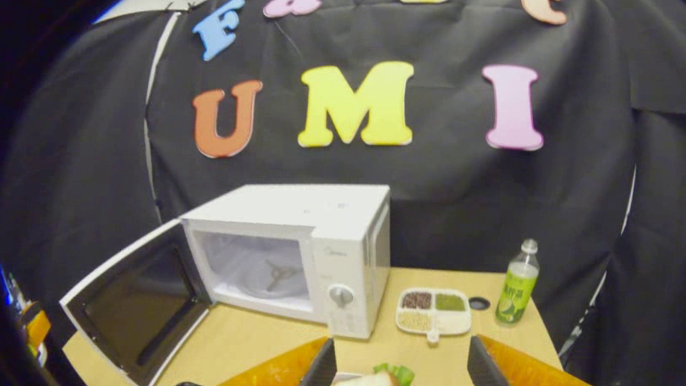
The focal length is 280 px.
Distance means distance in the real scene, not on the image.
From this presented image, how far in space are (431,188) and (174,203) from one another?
0.935 m

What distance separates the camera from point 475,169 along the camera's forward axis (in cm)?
66.5

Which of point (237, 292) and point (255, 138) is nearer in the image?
point (237, 292)

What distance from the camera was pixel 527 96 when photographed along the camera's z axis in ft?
1.873

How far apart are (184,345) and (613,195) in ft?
3.994

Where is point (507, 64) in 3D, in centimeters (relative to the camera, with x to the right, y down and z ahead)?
(42.1, -43.4, 57.3)

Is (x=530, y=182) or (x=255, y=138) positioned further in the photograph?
(x=255, y=138)

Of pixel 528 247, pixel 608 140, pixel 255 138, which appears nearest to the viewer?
pixel 528 247

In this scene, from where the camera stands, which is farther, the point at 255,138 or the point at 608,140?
the point at 255,138

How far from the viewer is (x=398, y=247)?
778 mm

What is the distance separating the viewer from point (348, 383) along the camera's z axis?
25.6 cm

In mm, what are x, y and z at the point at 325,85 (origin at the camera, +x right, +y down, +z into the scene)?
(-67, -369, 766)

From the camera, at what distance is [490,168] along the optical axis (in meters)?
0.649

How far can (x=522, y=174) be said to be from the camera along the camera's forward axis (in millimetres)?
620

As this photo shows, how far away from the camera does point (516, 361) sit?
8.1 centimetres

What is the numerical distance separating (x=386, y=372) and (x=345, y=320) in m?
0.185

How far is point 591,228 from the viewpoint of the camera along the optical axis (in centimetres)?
55.1

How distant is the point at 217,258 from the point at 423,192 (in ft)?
1.923

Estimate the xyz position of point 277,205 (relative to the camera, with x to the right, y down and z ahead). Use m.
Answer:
(-0.143, 0.027, 0.583)

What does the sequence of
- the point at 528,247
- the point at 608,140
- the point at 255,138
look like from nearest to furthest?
the point at 528,247 → the point at 608,140 → the point at 255,138

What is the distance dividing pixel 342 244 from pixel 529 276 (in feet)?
1.080

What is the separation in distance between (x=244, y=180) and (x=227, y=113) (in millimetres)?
277

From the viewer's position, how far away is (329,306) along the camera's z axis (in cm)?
42.5
